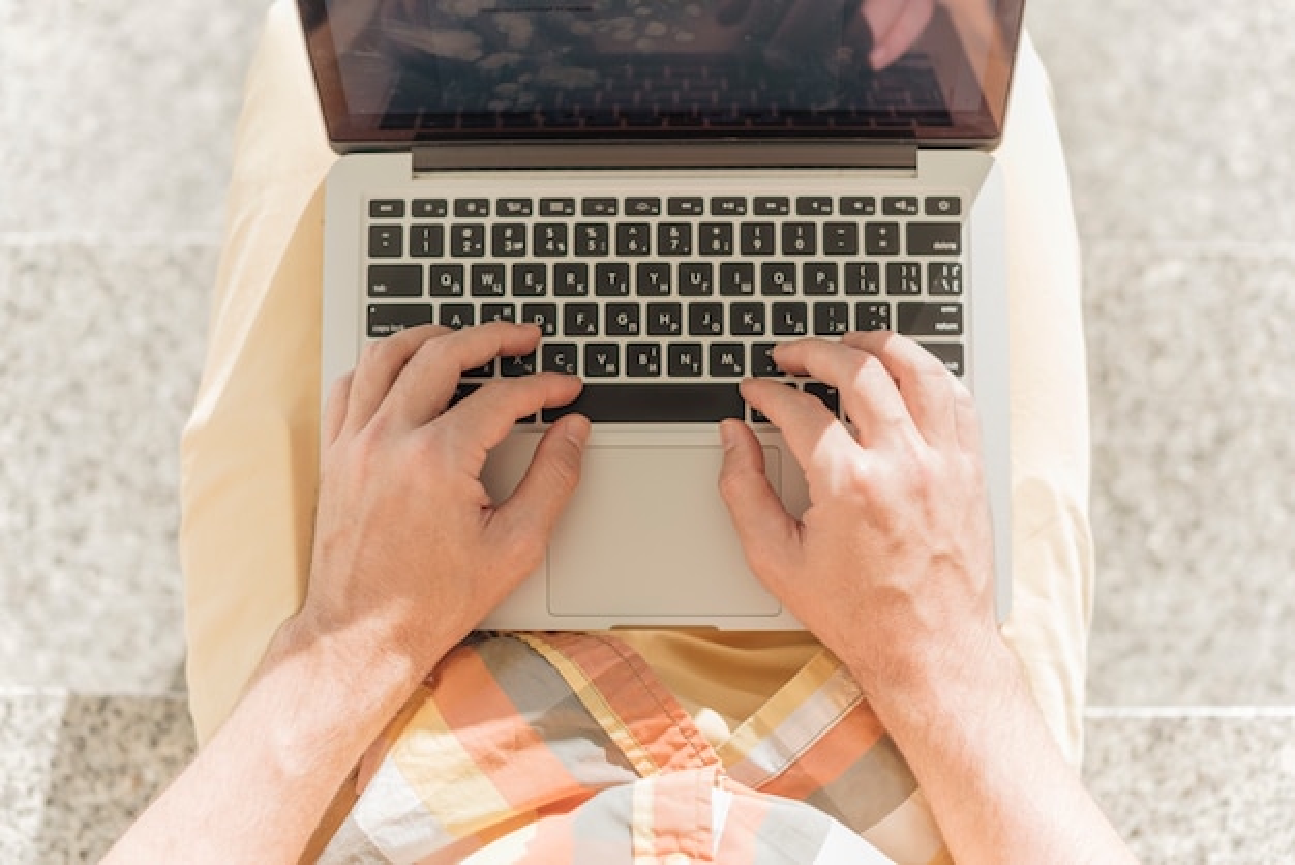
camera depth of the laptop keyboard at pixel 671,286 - 902 millimeters
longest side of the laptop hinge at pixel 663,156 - 234 millimeters
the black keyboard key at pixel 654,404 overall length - 91 millimeters
